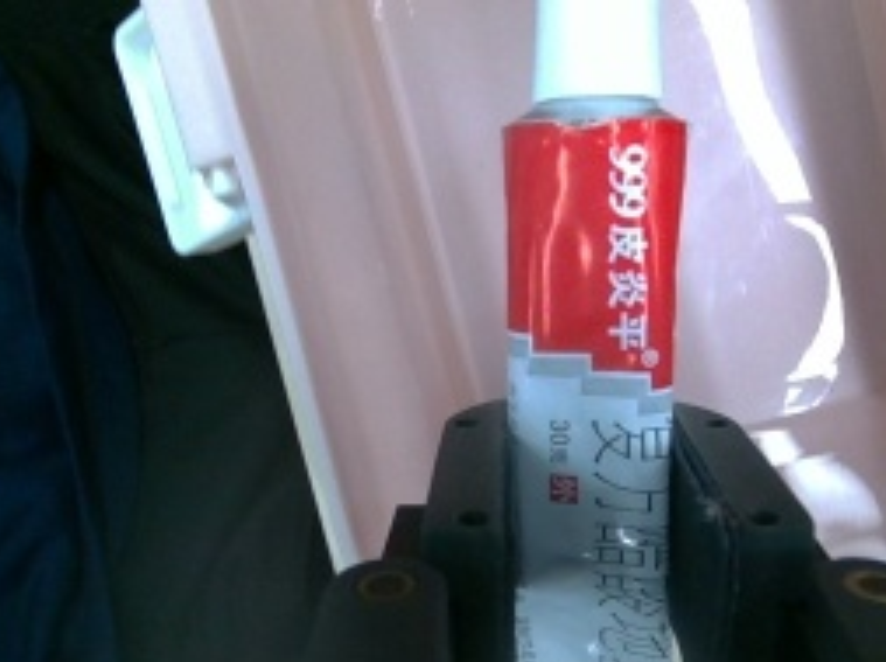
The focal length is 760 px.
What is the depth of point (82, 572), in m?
0.324
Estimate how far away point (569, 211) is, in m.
0.087
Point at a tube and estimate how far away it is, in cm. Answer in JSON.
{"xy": [593, 148], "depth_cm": 8.5}
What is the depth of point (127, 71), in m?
0.141
